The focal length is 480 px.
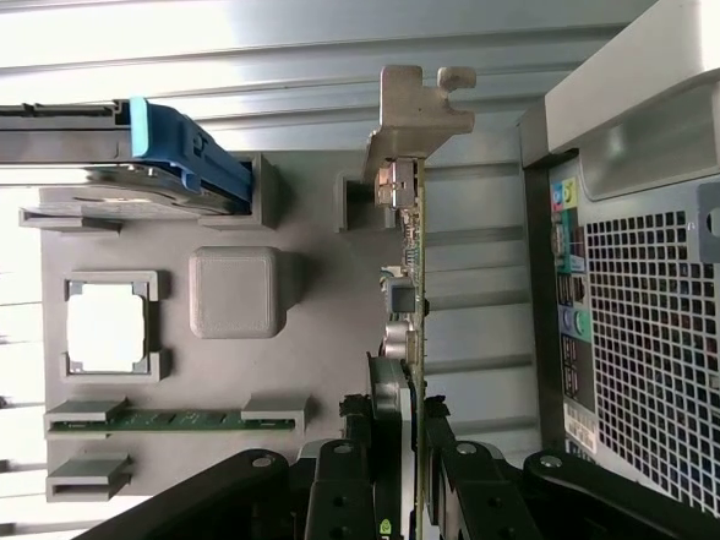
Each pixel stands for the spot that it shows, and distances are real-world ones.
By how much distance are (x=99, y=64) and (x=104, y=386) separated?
197mm

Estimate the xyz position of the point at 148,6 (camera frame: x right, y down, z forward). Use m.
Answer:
(-0.130, -0.163, 0.296)

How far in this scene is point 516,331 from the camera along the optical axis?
0.969 ft

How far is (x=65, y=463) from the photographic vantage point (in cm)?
28.3

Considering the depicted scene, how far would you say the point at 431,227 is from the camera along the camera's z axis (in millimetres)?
295

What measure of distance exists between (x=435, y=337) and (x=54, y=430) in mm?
221

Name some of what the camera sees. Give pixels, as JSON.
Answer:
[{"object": "gpu", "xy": [412, 287]}]

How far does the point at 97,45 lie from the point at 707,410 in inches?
14.42

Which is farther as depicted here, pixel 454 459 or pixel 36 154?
pixel 36 154

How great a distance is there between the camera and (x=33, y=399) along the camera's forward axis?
11.88 inches

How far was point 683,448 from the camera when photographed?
18.0 centimetres

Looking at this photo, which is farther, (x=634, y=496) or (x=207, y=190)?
(x=207, y=190)

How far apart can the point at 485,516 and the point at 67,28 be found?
0.353m

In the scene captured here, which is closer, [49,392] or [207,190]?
[207,190]

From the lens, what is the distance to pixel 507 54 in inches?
11.56

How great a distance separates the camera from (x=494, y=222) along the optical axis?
0.295 meters

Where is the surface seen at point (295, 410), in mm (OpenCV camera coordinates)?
(-36, 78, 268)

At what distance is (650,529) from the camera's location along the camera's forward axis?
7.7cm
